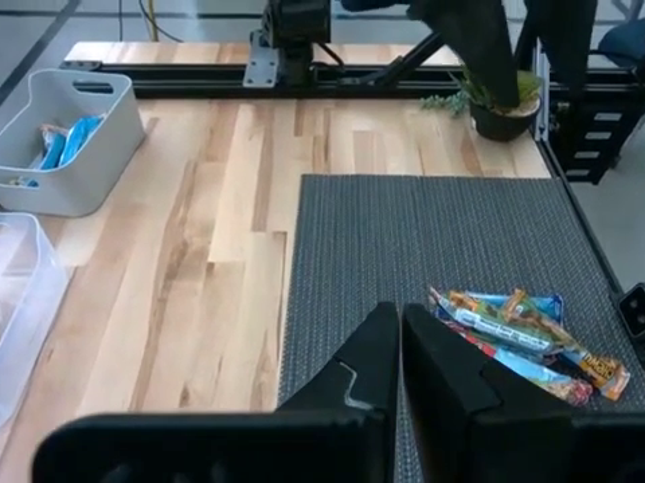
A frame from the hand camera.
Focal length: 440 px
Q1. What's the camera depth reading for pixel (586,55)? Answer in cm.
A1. 22.9 cm

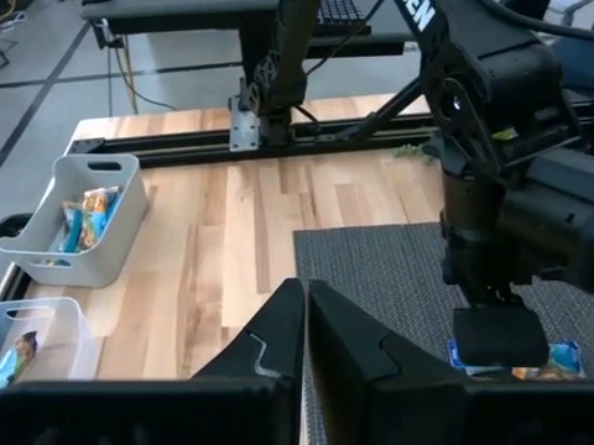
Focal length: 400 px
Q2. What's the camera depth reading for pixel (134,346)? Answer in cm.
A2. 46.4 cm

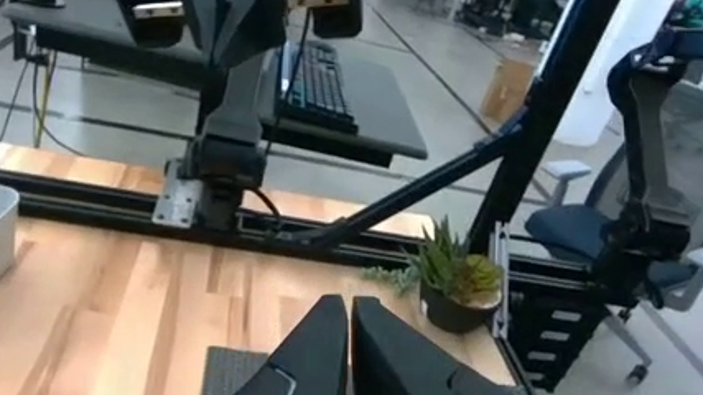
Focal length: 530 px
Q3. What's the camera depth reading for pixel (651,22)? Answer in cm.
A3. 379.6 cm

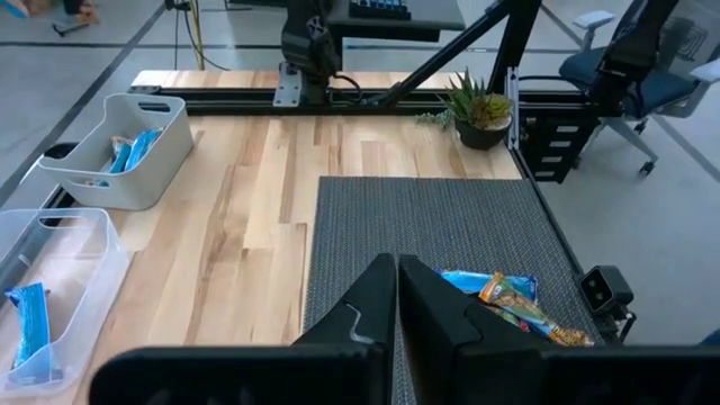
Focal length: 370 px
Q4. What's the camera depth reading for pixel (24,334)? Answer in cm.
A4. 38.3 cm

